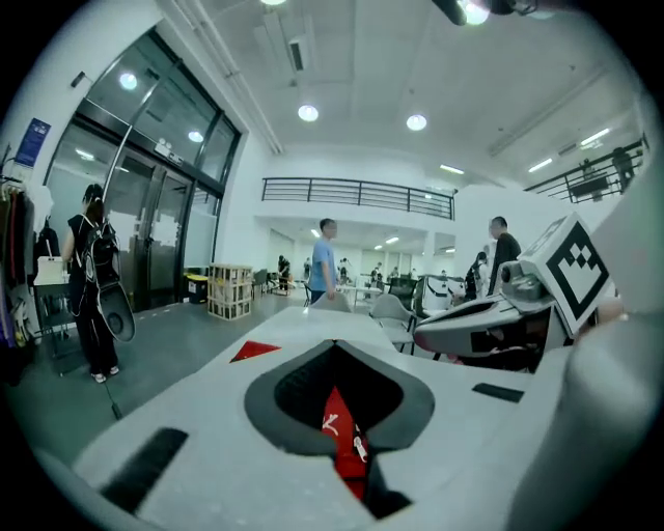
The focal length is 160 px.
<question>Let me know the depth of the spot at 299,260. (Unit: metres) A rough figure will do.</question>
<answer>The camera is 5.6 metres from the spot at 299,260.</answer>
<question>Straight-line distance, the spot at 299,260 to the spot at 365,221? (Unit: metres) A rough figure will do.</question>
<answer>Somewhere around 2.8 metres.</answer>
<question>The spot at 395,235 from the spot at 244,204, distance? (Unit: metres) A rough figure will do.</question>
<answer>About 4.5 metres, straight-line.</answer>
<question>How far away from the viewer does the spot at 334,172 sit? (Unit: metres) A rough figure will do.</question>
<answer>Estimated at 4.3 metres.</answer>
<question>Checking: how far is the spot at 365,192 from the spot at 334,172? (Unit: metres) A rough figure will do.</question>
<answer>Straight line: 1.1 metres.</answer>
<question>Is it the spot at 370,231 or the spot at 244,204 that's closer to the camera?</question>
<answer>The spot at 244,204, I think.</answer>
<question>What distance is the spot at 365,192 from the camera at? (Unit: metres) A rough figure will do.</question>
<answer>Depth: 4.2 metres.</answer>
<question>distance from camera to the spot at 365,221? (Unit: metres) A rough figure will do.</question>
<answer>About 4.2 metres.</answer>
